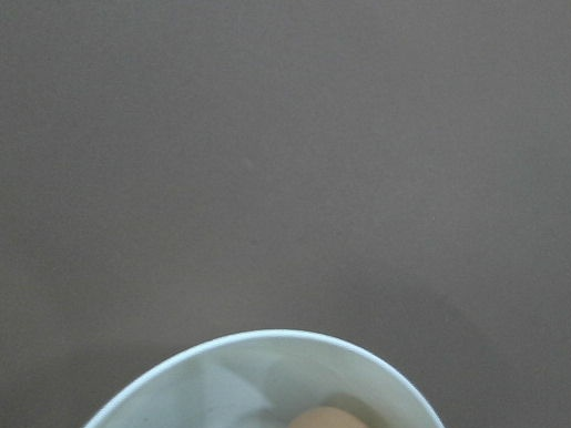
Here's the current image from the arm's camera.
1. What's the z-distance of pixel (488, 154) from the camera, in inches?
Roughly 8.9 in.
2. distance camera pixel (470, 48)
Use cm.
22.8 cm, roughly.
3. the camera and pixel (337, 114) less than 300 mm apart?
Yes.
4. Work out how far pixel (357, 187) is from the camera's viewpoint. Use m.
The camera is 0.202 m from pixel (357, 187).
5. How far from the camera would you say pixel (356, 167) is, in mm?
203 mm, roughly.
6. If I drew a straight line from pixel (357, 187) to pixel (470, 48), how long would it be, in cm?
About 8.5 cm.
